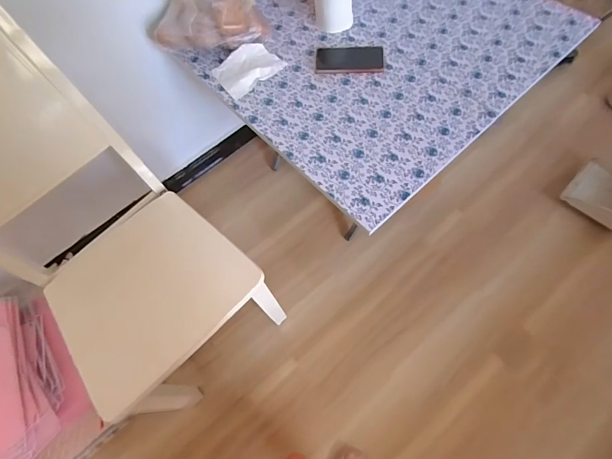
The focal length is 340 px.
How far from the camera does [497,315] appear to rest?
1.205 meters

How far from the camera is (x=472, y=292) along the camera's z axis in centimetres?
123.5

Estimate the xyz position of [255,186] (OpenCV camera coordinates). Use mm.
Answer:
(-212, -181, 1439)

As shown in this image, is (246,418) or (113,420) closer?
(113,420)

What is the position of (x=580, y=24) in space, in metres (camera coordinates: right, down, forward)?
(0.691, -0.515, 0.865)

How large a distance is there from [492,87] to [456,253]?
660mm

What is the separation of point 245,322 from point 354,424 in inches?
18.35

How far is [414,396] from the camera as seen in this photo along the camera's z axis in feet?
3.595

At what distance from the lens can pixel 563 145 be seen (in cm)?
145.5

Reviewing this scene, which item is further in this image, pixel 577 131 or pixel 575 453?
pixel 577 131

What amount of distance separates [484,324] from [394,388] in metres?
0.392

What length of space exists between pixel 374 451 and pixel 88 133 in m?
1.139

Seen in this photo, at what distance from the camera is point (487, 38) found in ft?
2.843

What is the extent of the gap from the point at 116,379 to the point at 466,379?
102.4 cm

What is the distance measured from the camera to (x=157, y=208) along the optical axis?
91.5 centimetres

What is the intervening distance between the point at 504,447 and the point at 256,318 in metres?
0.865

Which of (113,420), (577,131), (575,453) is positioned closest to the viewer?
(113,420)

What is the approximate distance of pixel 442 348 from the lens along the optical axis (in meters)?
1.153

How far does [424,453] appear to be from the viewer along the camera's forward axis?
3.409ft

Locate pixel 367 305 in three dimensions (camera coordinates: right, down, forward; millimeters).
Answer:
(213, 263, 1186)

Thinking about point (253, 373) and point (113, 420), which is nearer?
point (113, 420)

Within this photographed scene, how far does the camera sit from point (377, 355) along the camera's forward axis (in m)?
1.135

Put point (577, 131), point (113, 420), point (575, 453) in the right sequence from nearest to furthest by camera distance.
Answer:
point (113, 420)
point (575, 453)
point (577, 131)
